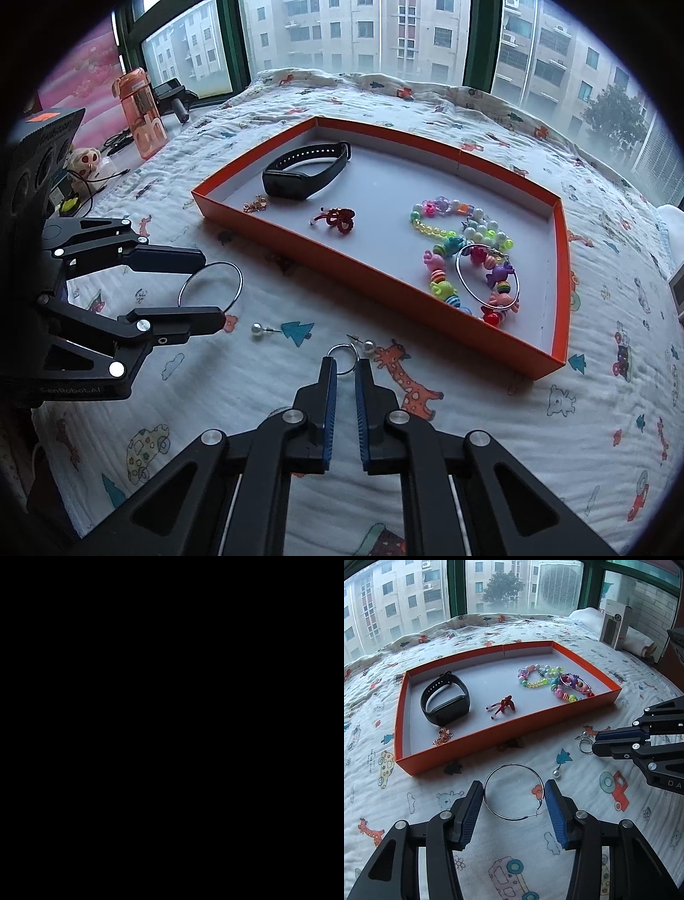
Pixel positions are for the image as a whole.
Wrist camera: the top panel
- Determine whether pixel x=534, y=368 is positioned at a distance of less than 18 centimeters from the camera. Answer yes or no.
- Yes.
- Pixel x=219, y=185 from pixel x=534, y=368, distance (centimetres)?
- 29.0 centimeters.
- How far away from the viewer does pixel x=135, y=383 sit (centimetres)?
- 12.9 centimeters.
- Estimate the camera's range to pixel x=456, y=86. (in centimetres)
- 34.3 centimeters.
